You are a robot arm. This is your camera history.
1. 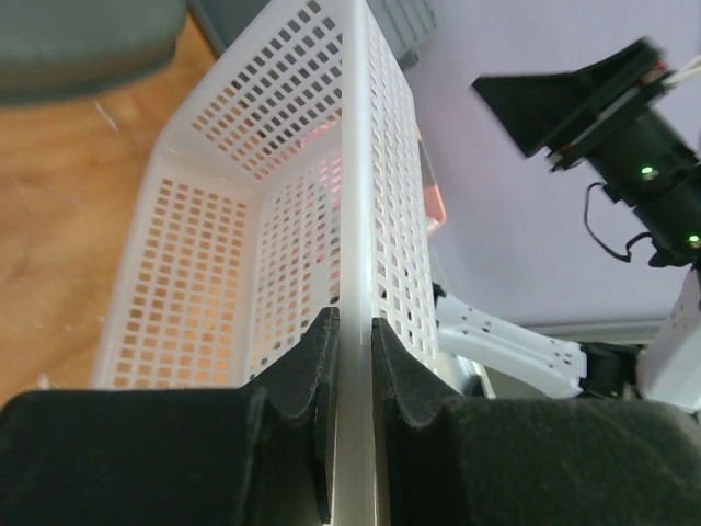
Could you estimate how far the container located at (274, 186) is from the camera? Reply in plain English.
The depth is 306 millimetres.
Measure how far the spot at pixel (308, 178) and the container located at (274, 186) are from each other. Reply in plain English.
About 36 millimetres.
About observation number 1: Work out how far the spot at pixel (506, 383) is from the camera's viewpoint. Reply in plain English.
I'd estimate 758 millimetres.
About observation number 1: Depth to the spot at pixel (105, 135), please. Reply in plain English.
Maybe 390 millimetres.
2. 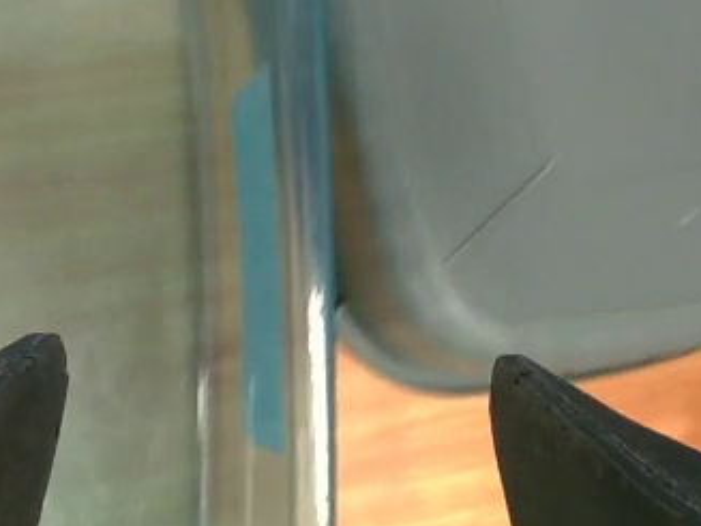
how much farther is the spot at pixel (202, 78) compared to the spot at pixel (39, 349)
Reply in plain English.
Roughly 190 millimetres.
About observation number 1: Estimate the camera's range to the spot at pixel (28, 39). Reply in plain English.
302 millimetres or so.
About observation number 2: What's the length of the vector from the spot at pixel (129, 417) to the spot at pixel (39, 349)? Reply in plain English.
It's about 190 millimetres.
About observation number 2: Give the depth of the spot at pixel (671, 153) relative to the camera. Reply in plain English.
It's about 308 millimetres away.
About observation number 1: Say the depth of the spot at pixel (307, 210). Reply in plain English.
Roughly 271 millimetres.
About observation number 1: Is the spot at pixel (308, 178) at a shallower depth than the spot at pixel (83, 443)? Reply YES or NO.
NO
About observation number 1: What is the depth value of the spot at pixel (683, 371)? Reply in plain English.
About 424 millimetres from the camera.
